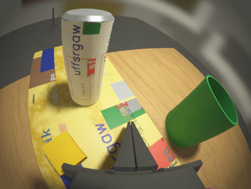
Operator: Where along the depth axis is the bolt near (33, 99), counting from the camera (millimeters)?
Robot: Somewhere near 131 millimeters.
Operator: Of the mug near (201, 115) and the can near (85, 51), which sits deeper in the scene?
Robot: The mug is farther.
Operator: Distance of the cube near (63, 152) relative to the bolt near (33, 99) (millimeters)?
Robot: Just about 121 millimeters.
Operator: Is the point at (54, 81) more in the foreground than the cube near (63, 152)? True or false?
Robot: false
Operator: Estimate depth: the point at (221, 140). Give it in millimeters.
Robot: It's about 196 millimeters away.
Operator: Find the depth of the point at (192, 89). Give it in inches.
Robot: It's 11.5 inches away.
